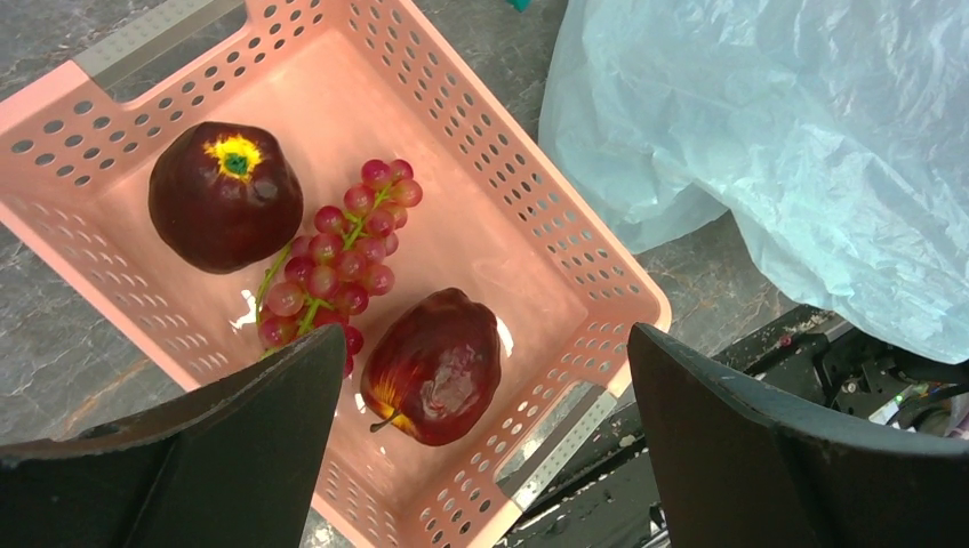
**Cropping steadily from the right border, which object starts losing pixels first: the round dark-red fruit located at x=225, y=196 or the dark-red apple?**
the dark-red apple

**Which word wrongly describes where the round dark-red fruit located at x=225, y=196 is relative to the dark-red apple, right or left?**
right

